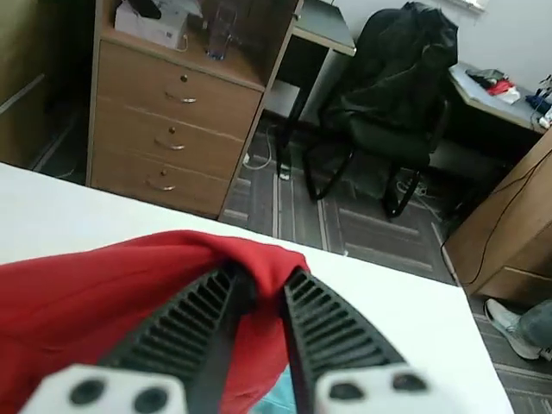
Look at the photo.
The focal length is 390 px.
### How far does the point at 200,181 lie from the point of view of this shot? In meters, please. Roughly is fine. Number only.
1.51

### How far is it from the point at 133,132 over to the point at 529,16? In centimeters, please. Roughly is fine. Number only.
191

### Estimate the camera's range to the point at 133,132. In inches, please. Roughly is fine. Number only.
54

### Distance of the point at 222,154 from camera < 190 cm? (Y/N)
Y.

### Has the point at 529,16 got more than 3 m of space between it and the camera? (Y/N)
N.

